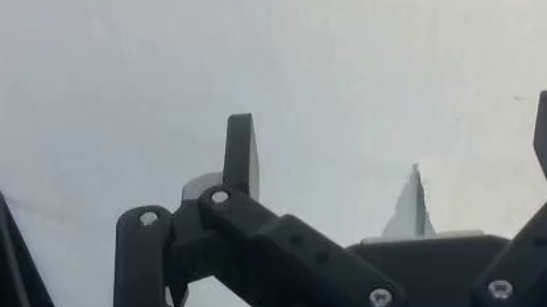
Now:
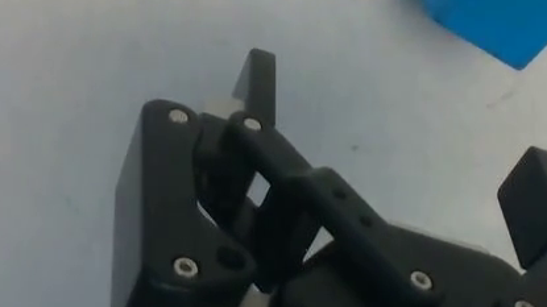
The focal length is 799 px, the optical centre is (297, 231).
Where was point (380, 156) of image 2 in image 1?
[530, 106]
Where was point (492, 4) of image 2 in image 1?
out of view
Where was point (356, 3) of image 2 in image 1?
out of view
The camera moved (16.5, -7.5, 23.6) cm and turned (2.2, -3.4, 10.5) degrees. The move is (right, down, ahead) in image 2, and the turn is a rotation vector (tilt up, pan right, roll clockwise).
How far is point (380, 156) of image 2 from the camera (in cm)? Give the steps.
Match in image 1: (530, 106)
Lens distortion: small
Without the rotation = (530, 106) rotated by (-2.2, 3.4, -10.5) degrees = (556, 90)
Parallax in x = 556 - 380 = 176 px
Pixels from centre = 556 - 297 = 259 px
Depth = (focal length * move right - pixels from centre * move ahead) / parallax = (799 * 16.5 - 259 * 23.6) / 176 = (13183.5 - 6112.4) / 176 = 7071.1 / 176 = 40.2 cm
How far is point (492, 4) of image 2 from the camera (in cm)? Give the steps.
Match in image 1: out of view, so can't triangulate
Depth ~ 29.7 cm
